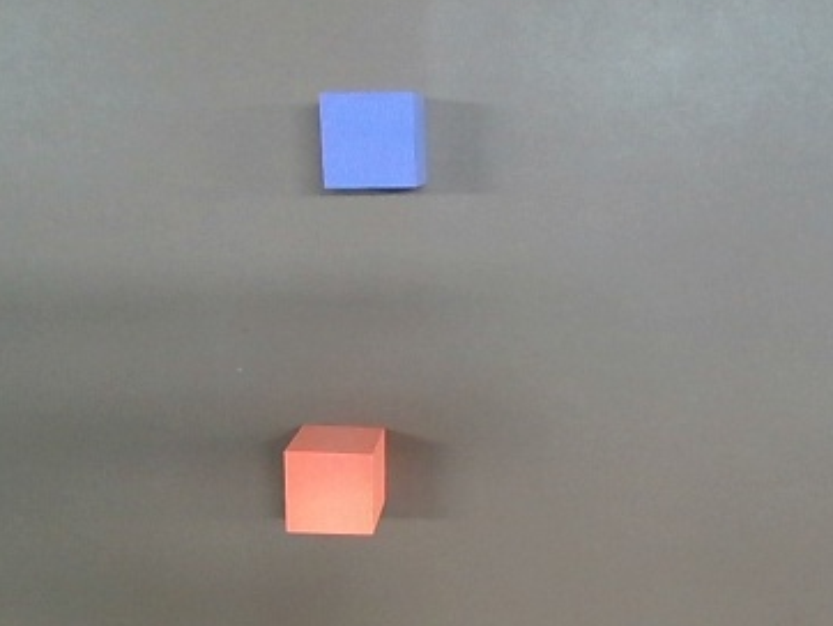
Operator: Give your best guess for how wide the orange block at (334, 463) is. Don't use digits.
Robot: sixty-eight millimetres
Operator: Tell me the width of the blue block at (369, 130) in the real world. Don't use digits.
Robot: sixty-four millimetres
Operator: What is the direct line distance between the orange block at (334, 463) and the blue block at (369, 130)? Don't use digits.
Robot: two hundred twenty-six millimetres
